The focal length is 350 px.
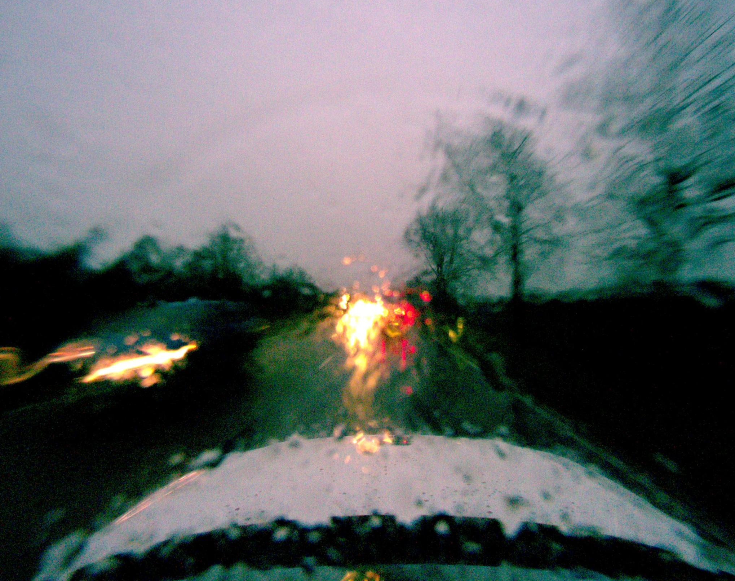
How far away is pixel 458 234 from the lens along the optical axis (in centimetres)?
2735

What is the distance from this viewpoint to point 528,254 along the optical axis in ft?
42.8

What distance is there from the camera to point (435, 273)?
36.4m

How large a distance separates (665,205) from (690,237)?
0.92 metres

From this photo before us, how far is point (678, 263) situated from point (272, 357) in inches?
405

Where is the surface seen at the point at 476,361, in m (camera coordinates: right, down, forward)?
(2.98, 1.90, 9.34)

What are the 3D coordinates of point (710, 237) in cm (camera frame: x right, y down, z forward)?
(650, -99, 638)

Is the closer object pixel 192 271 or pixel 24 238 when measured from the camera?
pixel 24 238

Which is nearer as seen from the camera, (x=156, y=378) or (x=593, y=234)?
(x=156, y=378)

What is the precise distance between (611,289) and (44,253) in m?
17.3

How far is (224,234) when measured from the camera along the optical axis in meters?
28.4

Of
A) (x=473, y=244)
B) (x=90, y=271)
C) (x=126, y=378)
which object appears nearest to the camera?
(x=126, y=378)

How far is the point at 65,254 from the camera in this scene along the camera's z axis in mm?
14670

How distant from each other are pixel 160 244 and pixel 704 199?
23.0 metres

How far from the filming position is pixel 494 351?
10.6 m

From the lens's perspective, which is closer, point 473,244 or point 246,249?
point 473,244

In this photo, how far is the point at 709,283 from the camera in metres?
7.17

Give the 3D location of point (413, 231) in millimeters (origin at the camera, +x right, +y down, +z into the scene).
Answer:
(4205, -5145, 31406)

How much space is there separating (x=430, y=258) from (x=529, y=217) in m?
17.9

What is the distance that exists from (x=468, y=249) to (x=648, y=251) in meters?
20.3

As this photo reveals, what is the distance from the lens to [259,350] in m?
8.32

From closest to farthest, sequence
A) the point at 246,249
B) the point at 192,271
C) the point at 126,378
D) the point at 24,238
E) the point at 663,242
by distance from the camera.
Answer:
1. the point at 126,378
2. the point at 663,242
3. the point at 24,238
4. the point at 192,271
5. the point at 246,249

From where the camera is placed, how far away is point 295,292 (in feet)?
137
